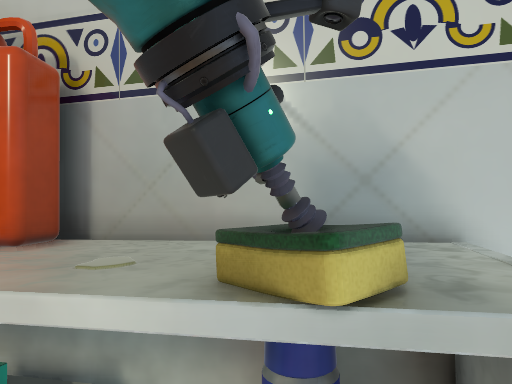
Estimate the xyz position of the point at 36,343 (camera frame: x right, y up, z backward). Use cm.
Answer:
(-31.3, -21.6, -53.7)

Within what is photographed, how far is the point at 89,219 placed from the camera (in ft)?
1.76

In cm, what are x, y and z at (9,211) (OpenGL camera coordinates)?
(-28.1, -2.2, -43.0)

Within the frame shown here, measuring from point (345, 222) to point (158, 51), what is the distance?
0.35m

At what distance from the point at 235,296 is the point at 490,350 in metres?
0.11

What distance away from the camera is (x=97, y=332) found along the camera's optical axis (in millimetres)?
516

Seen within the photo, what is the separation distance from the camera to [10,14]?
1.900 feet

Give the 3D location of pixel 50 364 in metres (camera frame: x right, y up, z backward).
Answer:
(-0.289, -0.243, -0.531)

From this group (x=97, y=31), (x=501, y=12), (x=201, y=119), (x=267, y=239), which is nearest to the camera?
(x=201, y=119)

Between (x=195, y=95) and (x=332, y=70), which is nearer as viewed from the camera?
(x=195, y=95)

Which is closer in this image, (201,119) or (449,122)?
(201,119)

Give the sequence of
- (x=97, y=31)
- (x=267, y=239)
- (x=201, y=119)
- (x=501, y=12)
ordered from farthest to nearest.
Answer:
(x=97, y=31), (x=501, y=12), (x=267, y=239), (x=201, y=119)

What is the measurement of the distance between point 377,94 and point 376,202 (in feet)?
0.43

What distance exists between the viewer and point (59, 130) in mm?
513

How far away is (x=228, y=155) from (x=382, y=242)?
88 mm

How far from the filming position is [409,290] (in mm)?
198

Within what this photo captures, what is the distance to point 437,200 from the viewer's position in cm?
43.6

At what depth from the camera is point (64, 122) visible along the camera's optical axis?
549 millimetres

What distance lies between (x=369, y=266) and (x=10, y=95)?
1.470ft

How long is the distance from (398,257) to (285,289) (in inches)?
2.40

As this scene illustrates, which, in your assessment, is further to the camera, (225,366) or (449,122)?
(225,366)

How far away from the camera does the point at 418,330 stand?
0.16 m

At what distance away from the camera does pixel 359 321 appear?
167 mm
